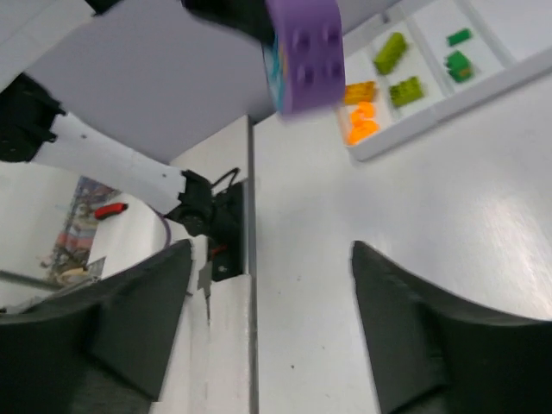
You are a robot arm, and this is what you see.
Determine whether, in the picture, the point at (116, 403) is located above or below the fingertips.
below
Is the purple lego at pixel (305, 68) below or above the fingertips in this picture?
above
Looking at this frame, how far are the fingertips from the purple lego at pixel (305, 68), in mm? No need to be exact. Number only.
90
